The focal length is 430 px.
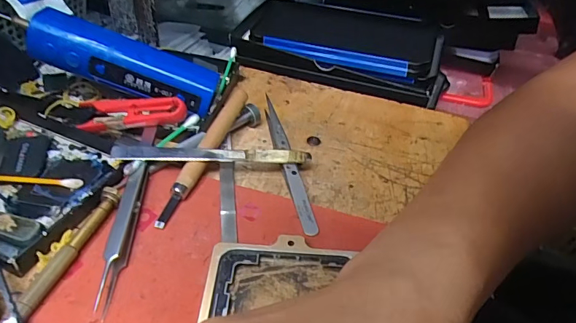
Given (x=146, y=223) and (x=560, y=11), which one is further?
(x=560, y=11)

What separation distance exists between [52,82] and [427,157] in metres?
0.30

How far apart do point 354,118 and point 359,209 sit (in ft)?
0.33

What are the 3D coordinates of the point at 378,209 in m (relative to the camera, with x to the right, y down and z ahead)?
(0.060, 0.032, 0.283)

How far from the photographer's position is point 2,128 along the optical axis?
0.990 ft

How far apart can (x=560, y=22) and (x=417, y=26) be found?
0.680ft

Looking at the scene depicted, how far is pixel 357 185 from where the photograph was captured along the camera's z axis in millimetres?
297

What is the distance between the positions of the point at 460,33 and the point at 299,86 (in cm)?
19.0

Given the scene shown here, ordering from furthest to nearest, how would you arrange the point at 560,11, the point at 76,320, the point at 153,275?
1. the point at 560,11
2. the point at 153,275
3. the point at 76,320

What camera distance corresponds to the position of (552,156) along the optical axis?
0.23m

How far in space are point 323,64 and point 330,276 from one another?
0.738 ft

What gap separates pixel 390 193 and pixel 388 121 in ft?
0.28

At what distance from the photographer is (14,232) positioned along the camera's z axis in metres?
0.23

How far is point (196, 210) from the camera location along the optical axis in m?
0.26

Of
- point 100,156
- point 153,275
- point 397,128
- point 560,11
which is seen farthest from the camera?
point 560,11

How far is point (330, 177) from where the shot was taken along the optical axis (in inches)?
11.86

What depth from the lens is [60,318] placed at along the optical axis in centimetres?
20.6

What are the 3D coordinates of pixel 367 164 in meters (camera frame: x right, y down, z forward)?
(0.058, 0.002, 0.313)

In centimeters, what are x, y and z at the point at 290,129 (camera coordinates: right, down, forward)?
(0.2, -2.5, 33.9)

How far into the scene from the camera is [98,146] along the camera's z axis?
0.970ft

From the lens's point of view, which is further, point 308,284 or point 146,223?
point 146,223

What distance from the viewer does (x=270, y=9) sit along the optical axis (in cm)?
45.7

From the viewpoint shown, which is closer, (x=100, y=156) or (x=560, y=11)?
(x=100, y=156)
